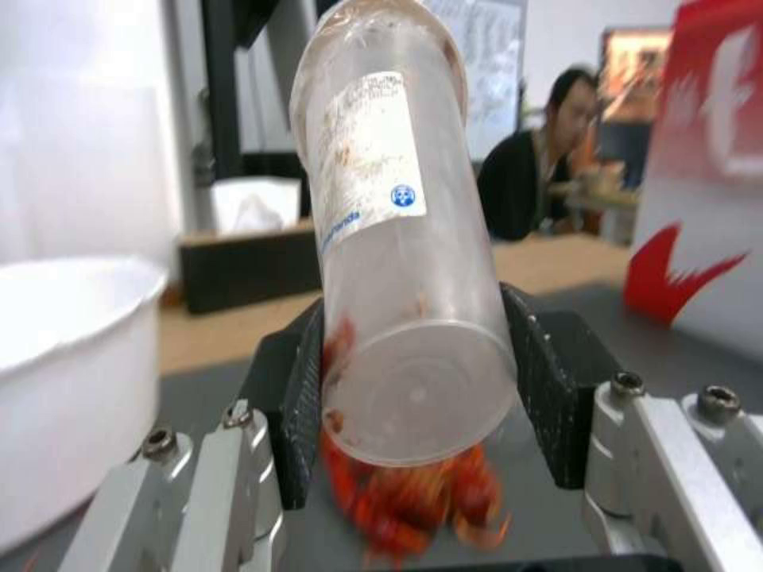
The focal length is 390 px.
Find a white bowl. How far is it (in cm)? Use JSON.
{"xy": [78, 316], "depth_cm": 35.1}
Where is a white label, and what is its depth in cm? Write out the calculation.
Location: (369, 173)
Endpoints: (347, 86), (372, 224)
Size in the image = sqrt((372 - 347)**2 + (224 - 86)**2) = 140 px
True size ~ 4.2 cm
Depth = focal length * true size / size in the image = 390 * 4.2 / 140 = 11.7 cm
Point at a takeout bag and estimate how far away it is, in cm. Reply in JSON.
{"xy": [695, 272], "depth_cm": 46.6}
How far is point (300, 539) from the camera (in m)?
0.23
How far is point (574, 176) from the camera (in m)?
1.72
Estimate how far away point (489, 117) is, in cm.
283.3
